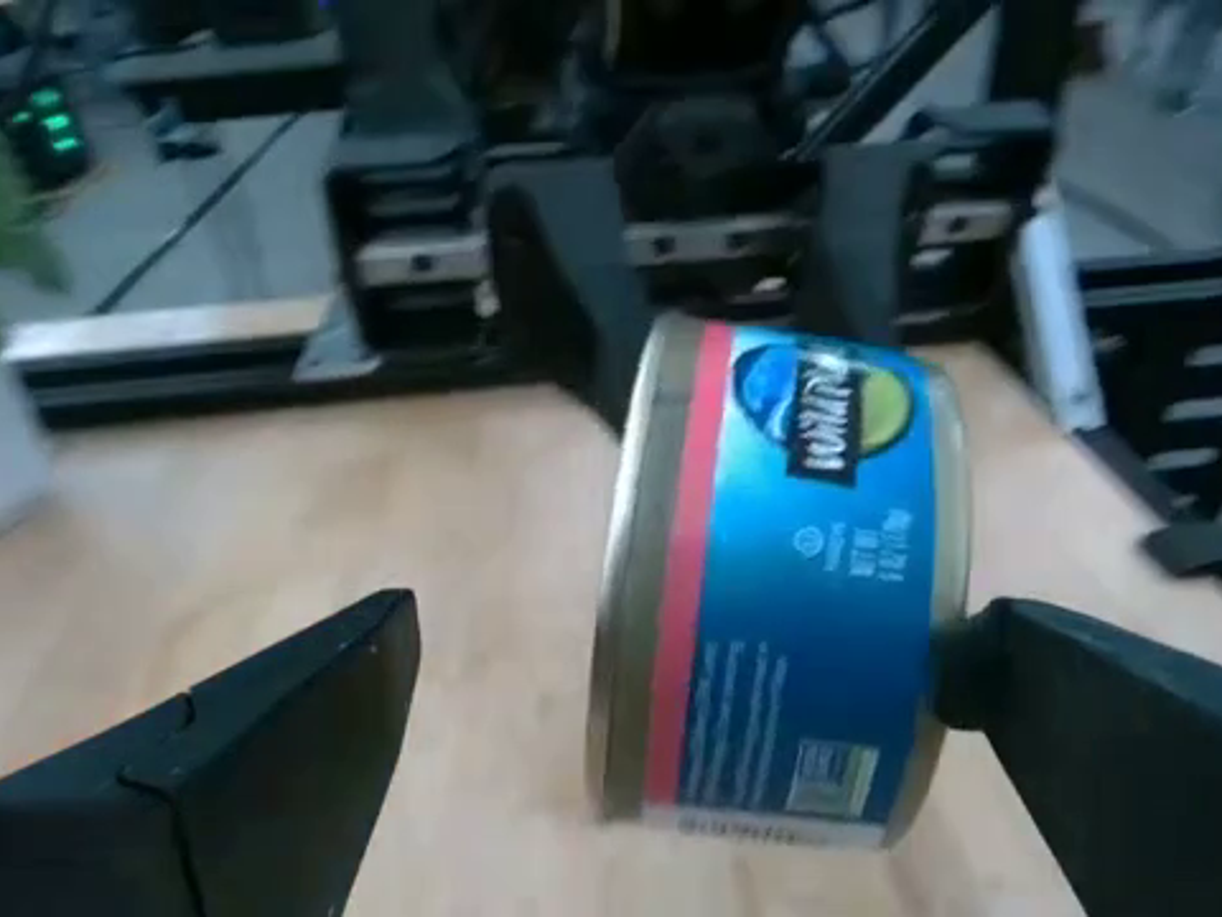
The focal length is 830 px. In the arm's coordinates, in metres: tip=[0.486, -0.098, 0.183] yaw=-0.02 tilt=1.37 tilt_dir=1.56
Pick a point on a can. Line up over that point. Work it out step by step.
Can: at (787, 561)
Spot straight below the gripper: (686, 610)
Error right in the image ≈ 0.012 m
Error up in the image ≈ -0.005 m (measured in the arm's xy plane; from this camera angle, the point appears above the landing spot)
Image right, in the arm's axes = (cos(yaw), sin(yaw)) = (cos(-0.02), sin(-0.02)) = (1.000, -0.020)
Image up, in the arm's axes = (-sin(yaw), cos(yaw)) = (0.020, 1.000)
Move = error right × image right + error up × image up = 0.012 × (1.000, -0.020) + (-0.005) × (0.020, 1.000) = (0.012, -0.005) m
New position = tip + move = (0.486, -0.098) + (0.012, -0.005) = (0.498, -0.103) m
Length of the move = √(0.012² + (-0.005)²) = 0.013 m
Lined up before moving (within 0.02 m)? 0.013 < 0.02, so yes
